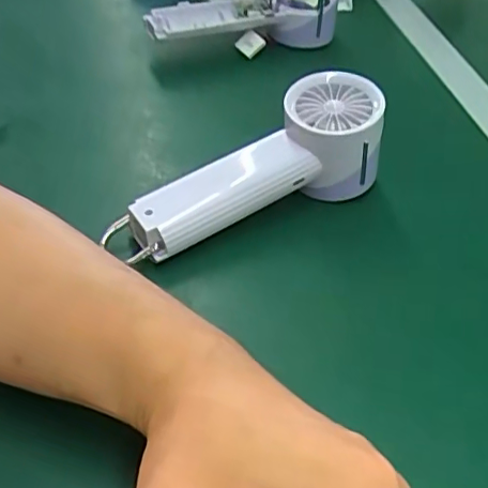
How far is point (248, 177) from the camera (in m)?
0.345
